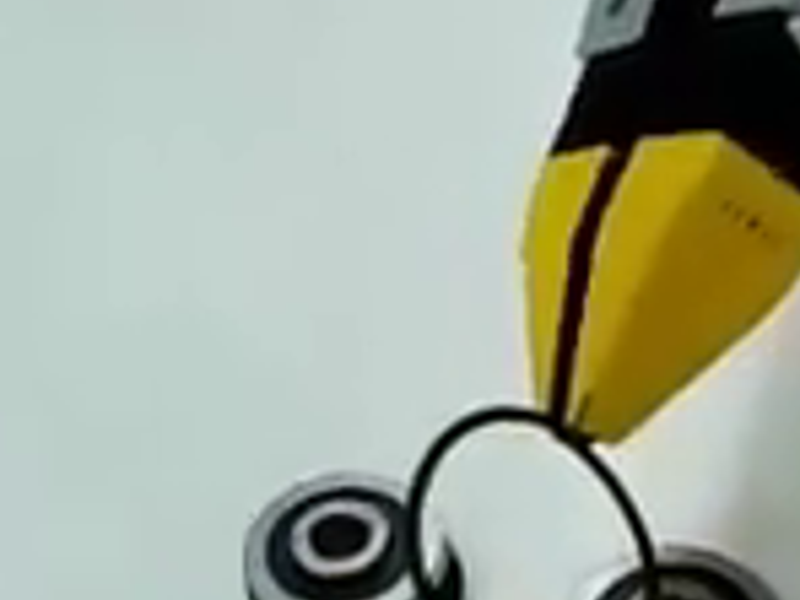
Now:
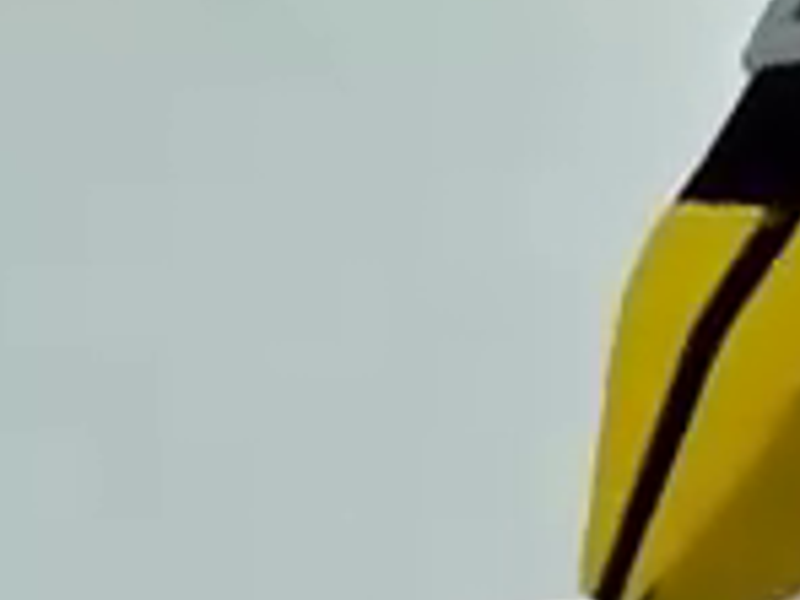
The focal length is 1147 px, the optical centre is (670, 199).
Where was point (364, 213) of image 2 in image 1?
[231, 198]
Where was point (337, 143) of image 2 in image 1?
[215, 142]
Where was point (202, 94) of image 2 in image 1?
[114, 104]
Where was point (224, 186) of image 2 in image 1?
[131, 180]
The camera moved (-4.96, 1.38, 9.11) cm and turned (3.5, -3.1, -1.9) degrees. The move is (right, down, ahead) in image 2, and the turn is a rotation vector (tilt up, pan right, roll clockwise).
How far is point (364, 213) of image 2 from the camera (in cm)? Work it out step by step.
Match in image 1: (231, 198)
Lens distortion: too large to triangulate
Depth ≈ 26.5 cm
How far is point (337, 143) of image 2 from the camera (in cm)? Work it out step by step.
Match in image 1: (215, 142)
Lens distortion: too large to triangulate
Depth ≈ 29.7 cm
